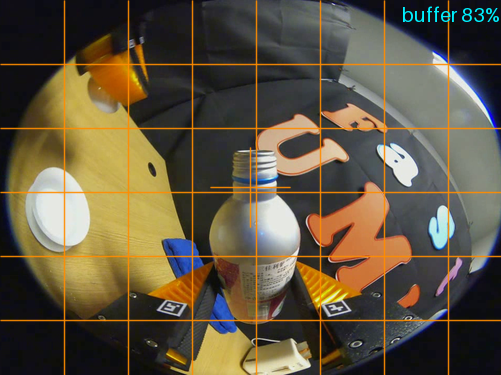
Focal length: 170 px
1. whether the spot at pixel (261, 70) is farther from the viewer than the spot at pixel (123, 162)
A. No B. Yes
B.
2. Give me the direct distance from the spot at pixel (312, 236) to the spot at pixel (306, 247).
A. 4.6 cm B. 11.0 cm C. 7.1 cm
A.
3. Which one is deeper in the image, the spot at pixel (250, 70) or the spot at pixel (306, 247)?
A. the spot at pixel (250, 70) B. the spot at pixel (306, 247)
A.
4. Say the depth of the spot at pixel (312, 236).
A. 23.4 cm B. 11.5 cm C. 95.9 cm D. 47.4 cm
D.
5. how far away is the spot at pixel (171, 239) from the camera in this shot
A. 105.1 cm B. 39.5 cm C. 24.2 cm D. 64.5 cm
B.
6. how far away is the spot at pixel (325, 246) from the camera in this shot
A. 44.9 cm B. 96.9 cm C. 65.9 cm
A.
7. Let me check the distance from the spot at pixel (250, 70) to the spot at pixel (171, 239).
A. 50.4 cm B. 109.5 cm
B.
